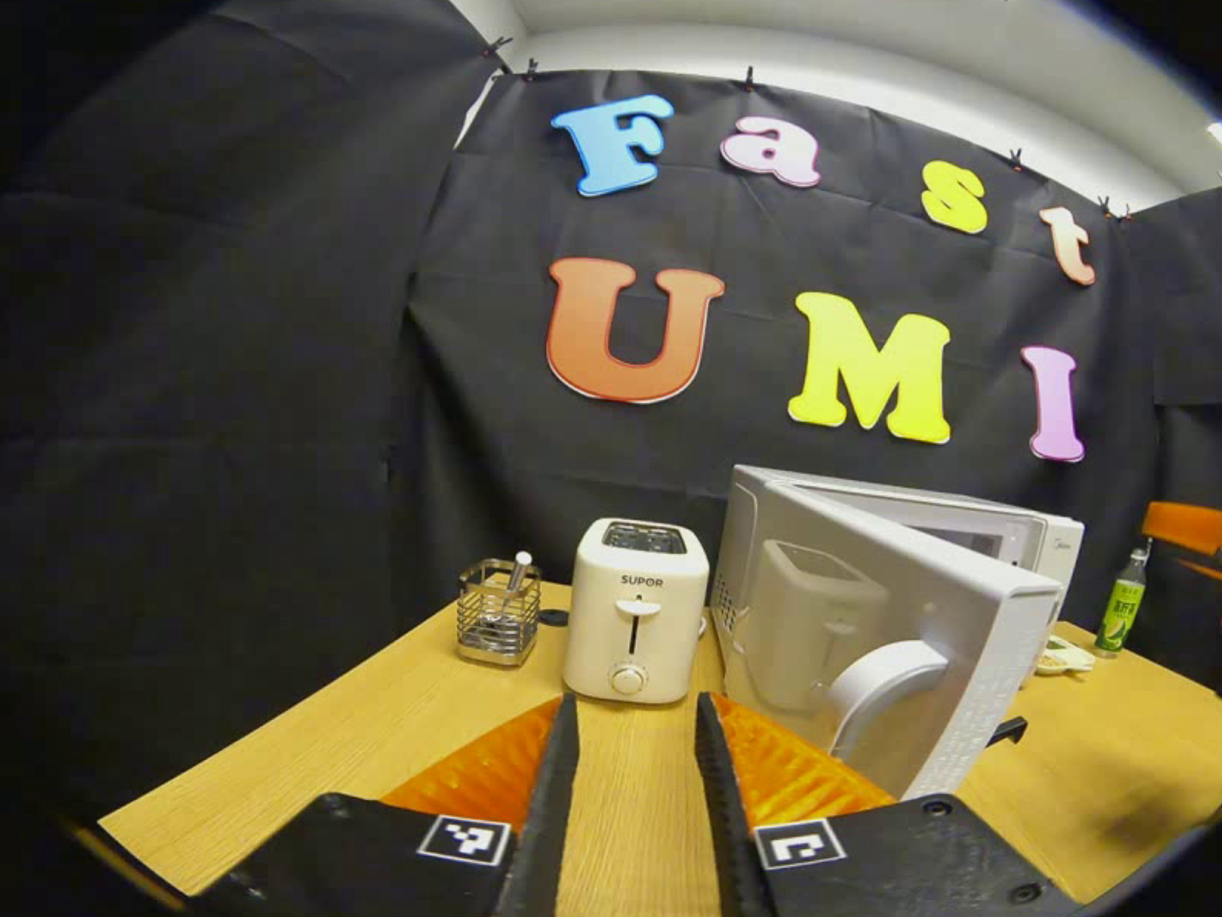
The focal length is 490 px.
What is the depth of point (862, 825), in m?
0.06
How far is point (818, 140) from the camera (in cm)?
78.0
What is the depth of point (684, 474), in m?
0.82
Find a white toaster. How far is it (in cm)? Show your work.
Pixel: (644, 563)
Opposite edges: (571, 603), (701, 619)
Apparent span = √((701 − 571)² + (619 − 603)²) = 131 px
Actual span ≈ 11.1 cm
Distance = focal length × actual span / apparent span = 490 × 11.1 / 131 = 41.5 cm
